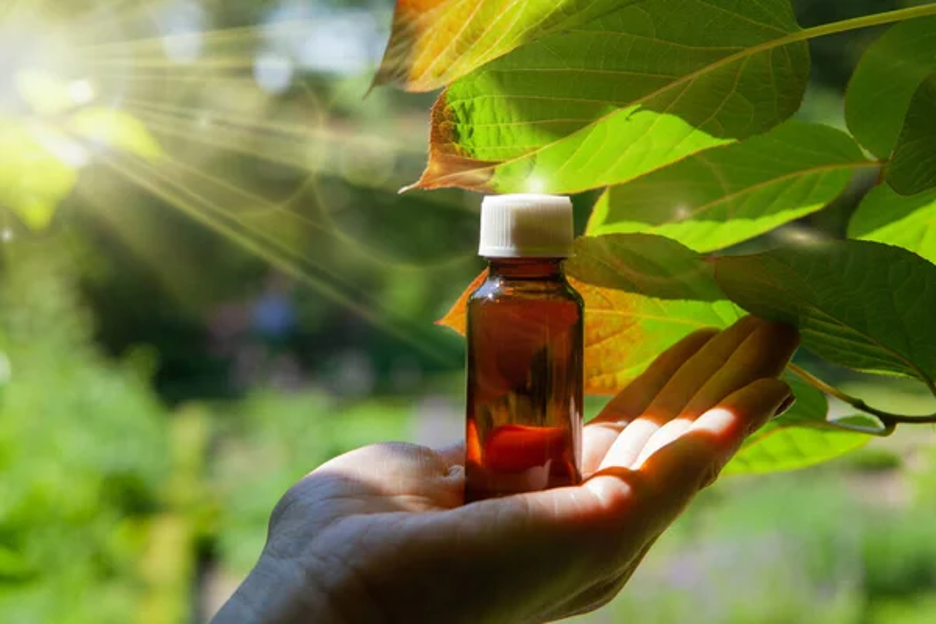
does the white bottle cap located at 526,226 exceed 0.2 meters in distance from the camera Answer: yes
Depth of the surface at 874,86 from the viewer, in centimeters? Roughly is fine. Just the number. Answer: 44
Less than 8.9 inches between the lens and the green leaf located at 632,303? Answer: no
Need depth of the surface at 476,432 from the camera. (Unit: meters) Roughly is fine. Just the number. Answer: 0.49
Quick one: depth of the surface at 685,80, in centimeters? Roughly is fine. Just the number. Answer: 41
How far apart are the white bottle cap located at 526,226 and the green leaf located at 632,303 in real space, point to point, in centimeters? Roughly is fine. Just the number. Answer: 4
